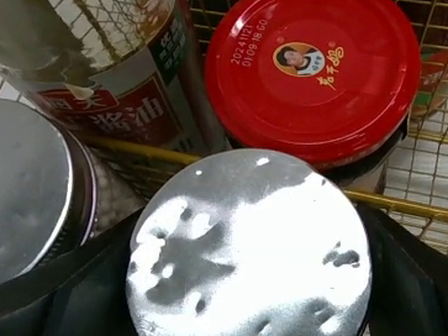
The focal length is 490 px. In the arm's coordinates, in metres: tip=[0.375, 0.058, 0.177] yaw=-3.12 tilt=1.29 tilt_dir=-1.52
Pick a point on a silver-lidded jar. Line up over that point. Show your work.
Silver-lidded jar: pixel (247, 284)
Spot straight below the gripper: (259, 216)
Offset right in the picture ≈ 0.003 m
Offset up in the picture ≈ -0.026 m
Picture right, in the arm's axes = (cos(yaw), sin(yaw)) = (cos(-3.12), sin(-3.12)) = (-1.000, -0.022)
Picture up, in the arm's axes = (-sin(yaw), cos(yaw)) = (0.022, -1.000)
Move = offset right × picture right + offset up × picture up = 0.003 × (-1.000, -0.022) + (-0.026) × (0.022, -1.000) = (-0.004, 0.026) m
New position = tip + move = (0.375, 0.058) + (-0.004, 0.026) = (0.371, 0.084) m
Length of the move = √((-0.004)² + 0.026²) = 0.026 m
Lined up to begin with (within 0.02 m)? 0.026 ≥ 0.02, so no
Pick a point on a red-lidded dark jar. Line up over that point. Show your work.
Red-lidded dark jar: pixel (314, 66)
Spot straight below the gripper: (259, 216)
Offset right in the picture ≈ 0.020 m
Offset up in the picture ≈ 0.042 m
Picture right, in the arm's axes = (cos(yaw), sin(yaw)) = (cos(-3.12), sin(-3.12)) = (-1.000, -0.022)
Picture up, in the arm's axes = (-sin(yaw), cos(yaw)) = (0.022, -1.000)
Move = offset right × picture right + offset up × picture up = 0.020 × (-1.000, -0.022) + 0.042 × (0.022, -1.000) = (-0.019, -0.042) m
New position = tip + move = (0.375, 0.058) + (-0.019, -0.042) = (0.356, 0.016) m
Length of the move = √((-0.019)² + (-0.042)²) = 0.046 m
Lined up to begin with (within 0.02 m)? 0.046 ≥ 0.02, so no
